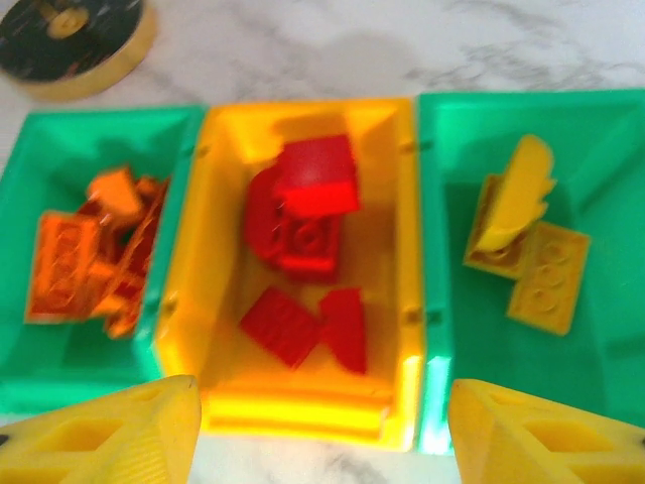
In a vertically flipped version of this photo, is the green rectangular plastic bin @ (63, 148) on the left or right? left
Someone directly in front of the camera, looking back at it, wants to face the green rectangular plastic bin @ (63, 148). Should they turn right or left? right
